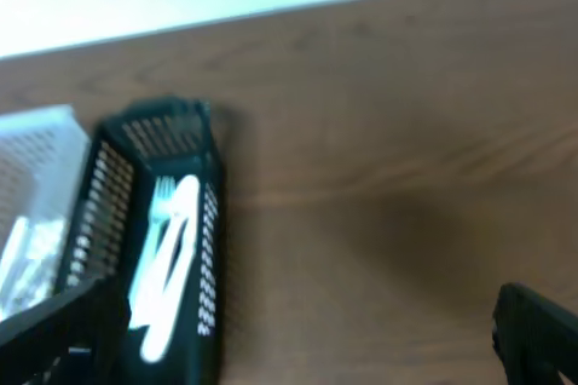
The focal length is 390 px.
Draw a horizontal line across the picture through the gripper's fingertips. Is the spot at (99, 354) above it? No.
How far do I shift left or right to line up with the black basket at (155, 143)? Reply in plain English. The side offset from the fingertips to the black basket at (155, 143) works out to 18 cm left.
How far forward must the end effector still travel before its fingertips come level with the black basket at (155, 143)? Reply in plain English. In the pointing direction, the distance still to close between the jaws and the black basket at (155, 143) is 35 cm.
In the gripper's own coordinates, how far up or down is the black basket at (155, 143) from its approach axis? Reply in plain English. For the arm to point straight at the black basket at (155, 143), its up/down shift in the end effector's frame is 9 cm down.
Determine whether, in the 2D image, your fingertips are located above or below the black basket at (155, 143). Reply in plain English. The fingertips appear below the black basket at (155, 143) in the 2D image.
